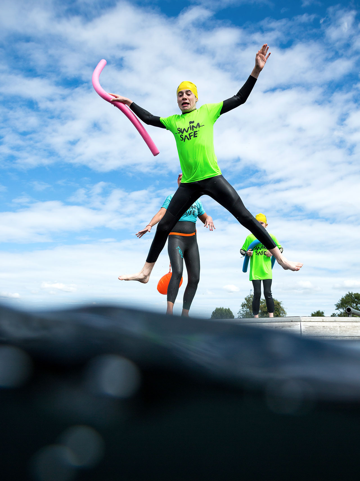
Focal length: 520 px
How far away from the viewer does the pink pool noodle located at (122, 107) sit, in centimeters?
424.0 cm
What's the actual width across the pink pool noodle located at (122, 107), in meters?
0.064 m
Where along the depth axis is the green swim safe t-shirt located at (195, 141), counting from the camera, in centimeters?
394.8 cm
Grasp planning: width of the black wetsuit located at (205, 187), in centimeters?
41.8 cm
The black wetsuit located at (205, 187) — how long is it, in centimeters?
157.7 cm
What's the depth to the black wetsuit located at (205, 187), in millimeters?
3906 mm
